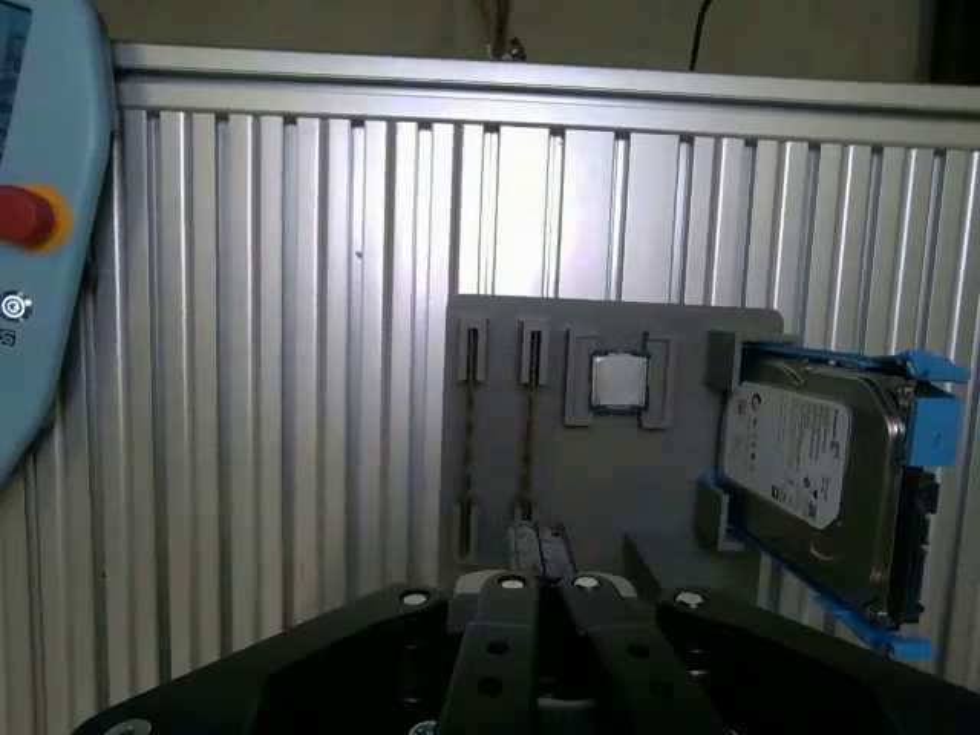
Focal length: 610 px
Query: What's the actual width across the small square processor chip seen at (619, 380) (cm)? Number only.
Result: 3.3
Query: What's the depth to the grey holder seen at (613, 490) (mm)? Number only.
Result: 375
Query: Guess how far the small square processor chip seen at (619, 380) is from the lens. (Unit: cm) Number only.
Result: 35.7
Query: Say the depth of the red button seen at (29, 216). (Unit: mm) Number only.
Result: 307
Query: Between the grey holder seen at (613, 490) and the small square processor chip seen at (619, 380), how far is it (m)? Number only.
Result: 0.071
